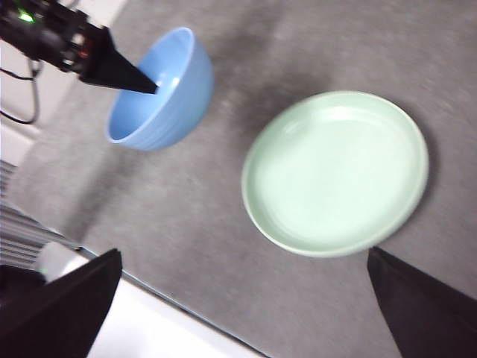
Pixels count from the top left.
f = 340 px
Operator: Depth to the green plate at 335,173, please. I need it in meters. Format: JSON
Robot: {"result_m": 0.386}
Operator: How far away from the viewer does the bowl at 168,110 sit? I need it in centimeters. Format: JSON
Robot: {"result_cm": 30.2}
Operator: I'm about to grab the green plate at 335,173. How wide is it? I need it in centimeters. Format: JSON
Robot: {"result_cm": 19.3}
